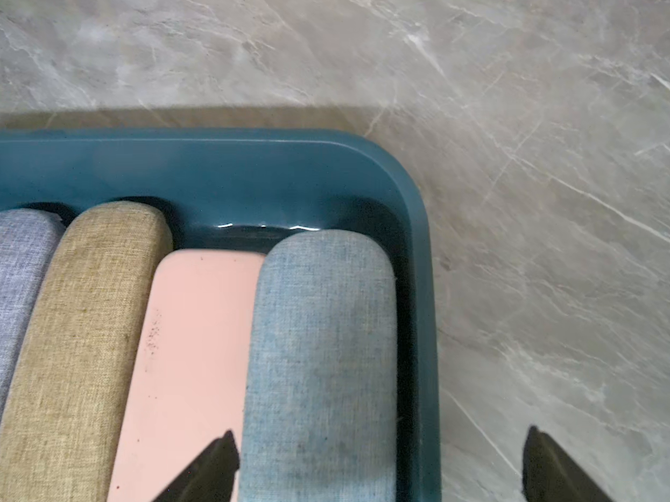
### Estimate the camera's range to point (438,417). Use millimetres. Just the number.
133

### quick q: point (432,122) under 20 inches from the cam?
yes

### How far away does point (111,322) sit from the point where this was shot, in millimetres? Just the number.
197

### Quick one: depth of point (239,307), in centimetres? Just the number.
20

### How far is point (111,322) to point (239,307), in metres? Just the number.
0.06

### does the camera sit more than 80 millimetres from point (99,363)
yes

